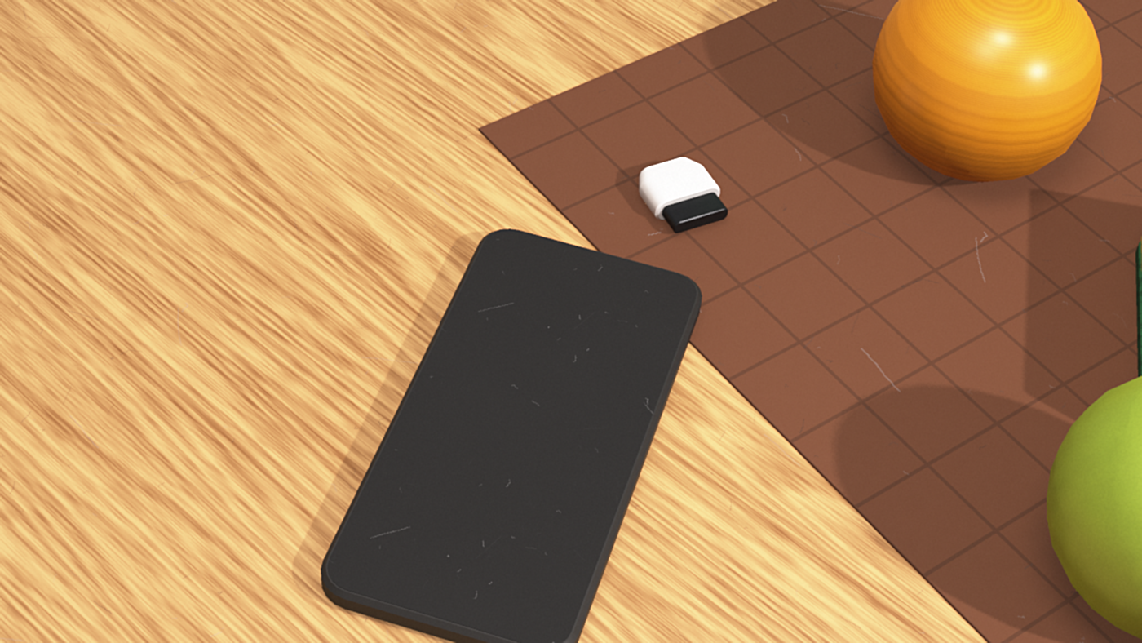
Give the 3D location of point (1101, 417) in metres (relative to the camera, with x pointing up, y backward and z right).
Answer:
(-0.027, -0.564, 0.149)

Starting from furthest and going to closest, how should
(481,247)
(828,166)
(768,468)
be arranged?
1. (828,166)
2. (481,247)
3. (768,468)

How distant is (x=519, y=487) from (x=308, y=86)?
204 millimetres

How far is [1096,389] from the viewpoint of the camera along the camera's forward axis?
0.654 meters

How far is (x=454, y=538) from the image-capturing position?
0.585 m

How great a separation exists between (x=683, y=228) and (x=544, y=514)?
136 millimetres

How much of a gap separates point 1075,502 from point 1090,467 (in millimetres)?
11

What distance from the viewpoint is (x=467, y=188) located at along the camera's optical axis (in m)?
0.699

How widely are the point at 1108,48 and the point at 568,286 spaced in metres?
0.258

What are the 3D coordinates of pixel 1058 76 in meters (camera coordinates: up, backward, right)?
(0.082, -0.669, 0.162)

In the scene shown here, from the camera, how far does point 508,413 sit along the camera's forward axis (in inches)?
24.35

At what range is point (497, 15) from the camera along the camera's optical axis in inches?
30.10

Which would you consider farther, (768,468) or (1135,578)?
(768,468)

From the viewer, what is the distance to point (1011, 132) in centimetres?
67.3

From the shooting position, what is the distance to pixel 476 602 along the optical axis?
0.570m

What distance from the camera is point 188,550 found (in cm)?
58.7

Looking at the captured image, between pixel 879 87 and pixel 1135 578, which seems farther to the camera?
pixel 879 87
